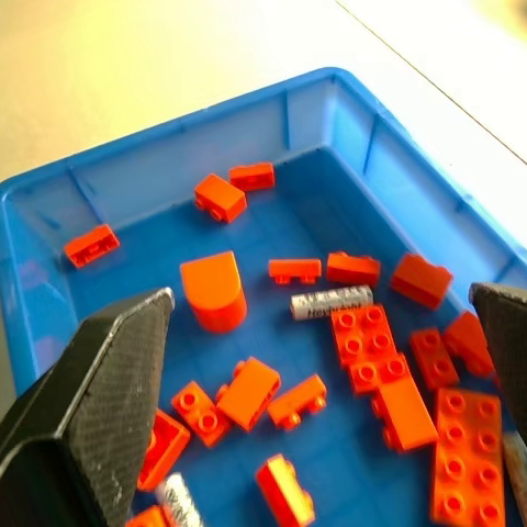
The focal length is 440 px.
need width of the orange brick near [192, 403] Around 1.5cm
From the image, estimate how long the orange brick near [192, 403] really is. Around 3.0cm
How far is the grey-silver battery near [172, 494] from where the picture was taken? Around 19.0cm
